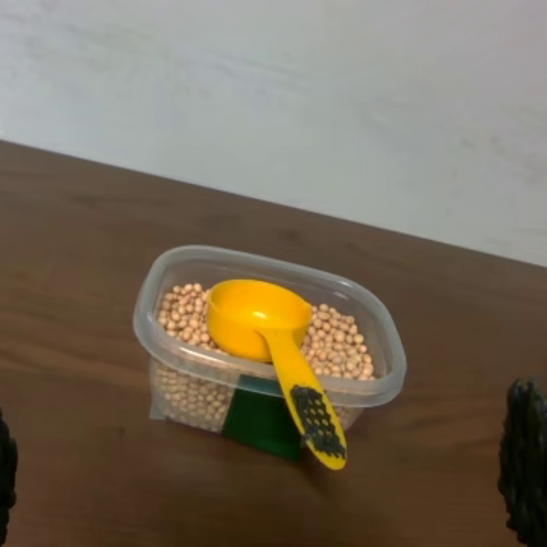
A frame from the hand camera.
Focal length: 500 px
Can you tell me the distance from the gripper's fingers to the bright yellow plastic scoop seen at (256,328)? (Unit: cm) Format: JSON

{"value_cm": 18.2}

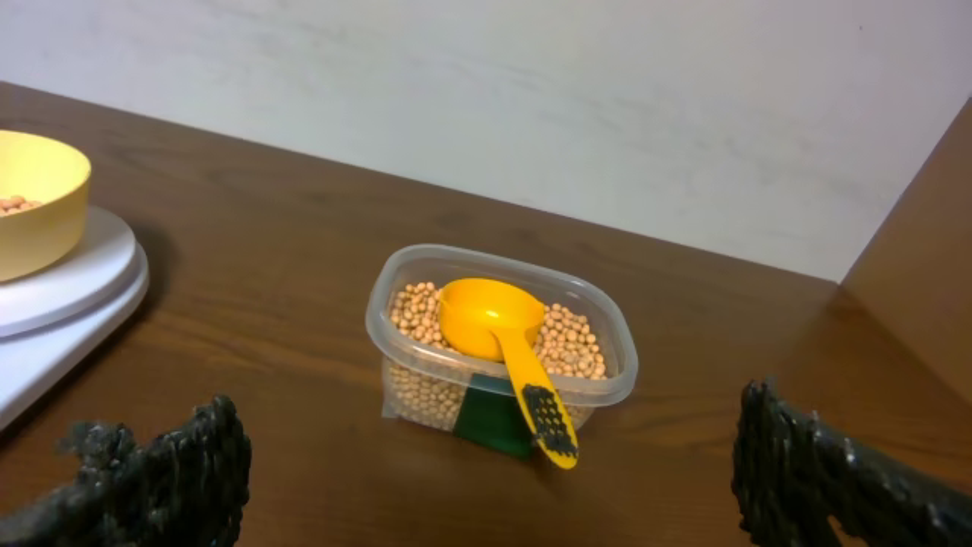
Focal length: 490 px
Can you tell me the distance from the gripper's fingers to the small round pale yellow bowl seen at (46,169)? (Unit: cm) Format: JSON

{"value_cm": 35.4}

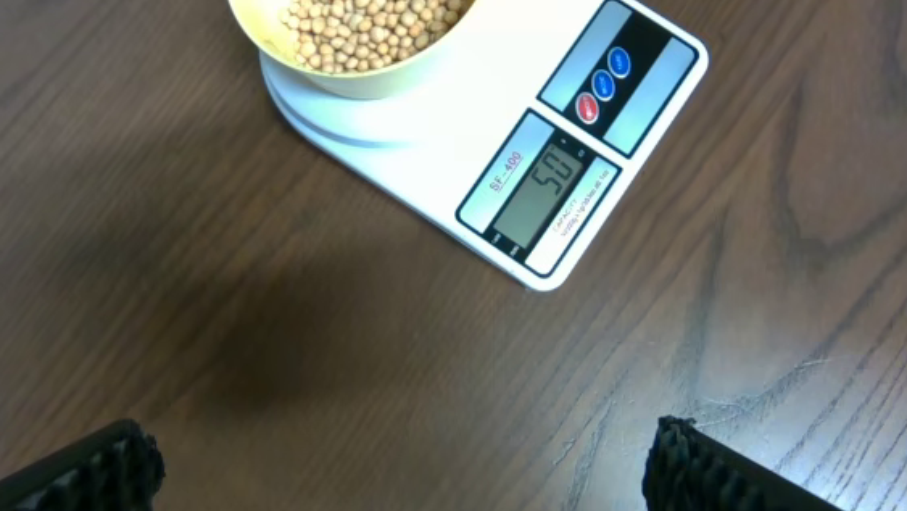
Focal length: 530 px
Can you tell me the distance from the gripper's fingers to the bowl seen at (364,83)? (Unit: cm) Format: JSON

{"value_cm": 17.0}

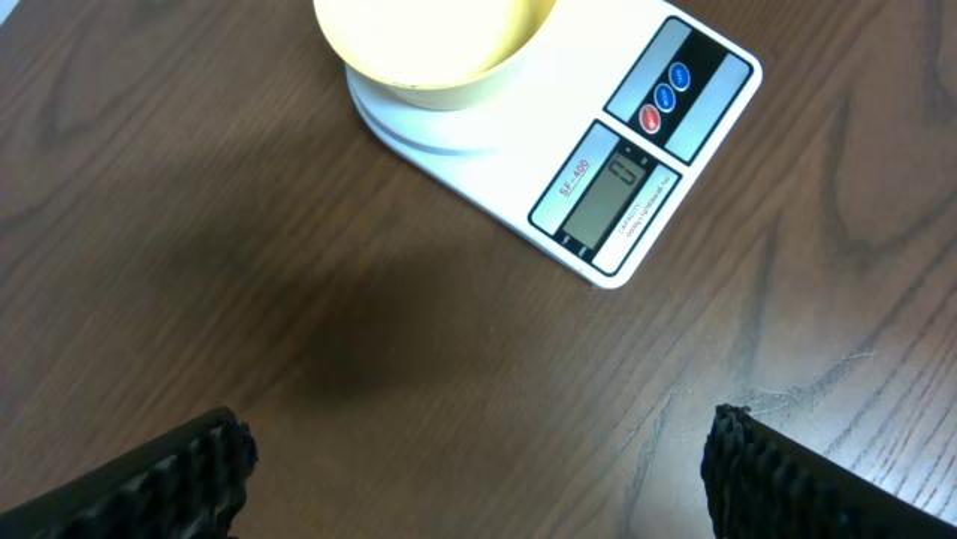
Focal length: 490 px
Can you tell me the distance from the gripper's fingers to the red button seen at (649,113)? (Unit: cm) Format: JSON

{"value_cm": 22.2}

